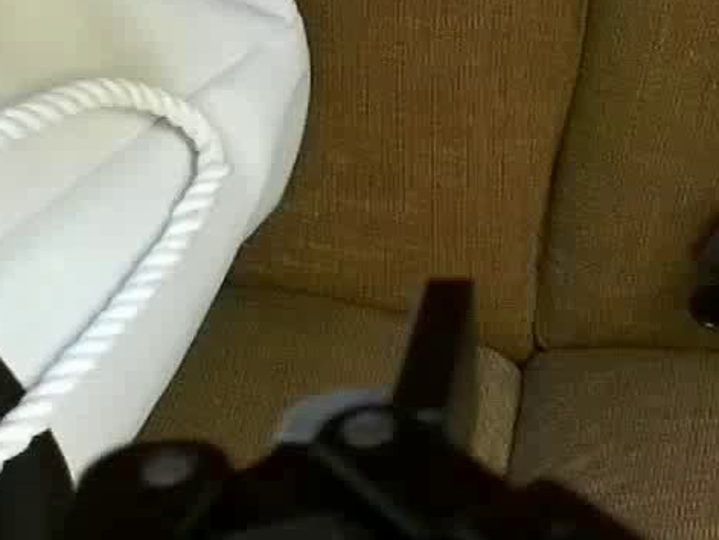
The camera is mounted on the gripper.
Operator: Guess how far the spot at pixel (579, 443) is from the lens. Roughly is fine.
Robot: 0.78 m
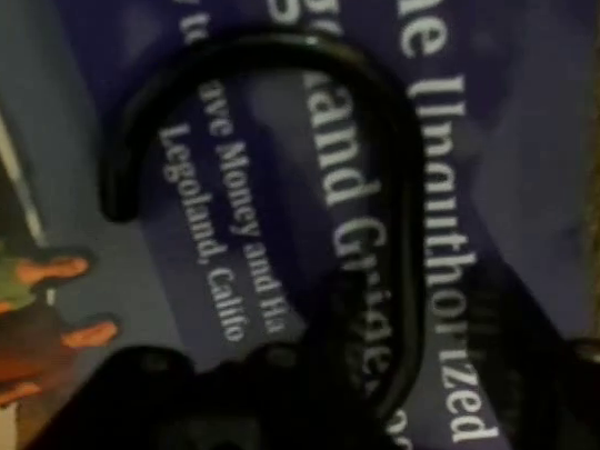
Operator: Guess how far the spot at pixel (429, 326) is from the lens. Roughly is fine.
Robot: 0.17 m
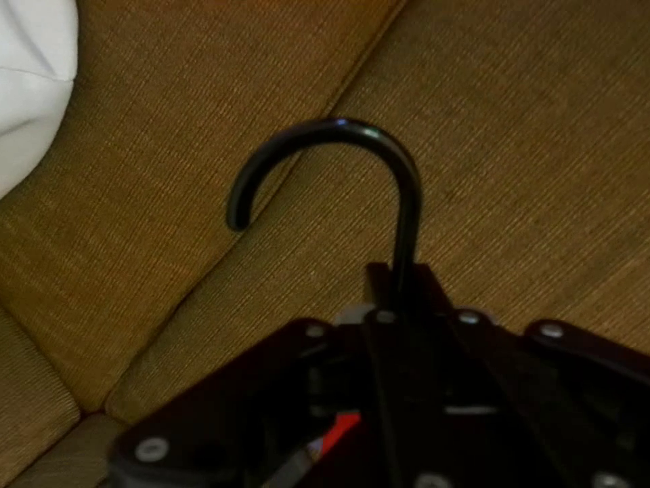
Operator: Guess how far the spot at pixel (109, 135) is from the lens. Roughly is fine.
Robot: 0.45 m
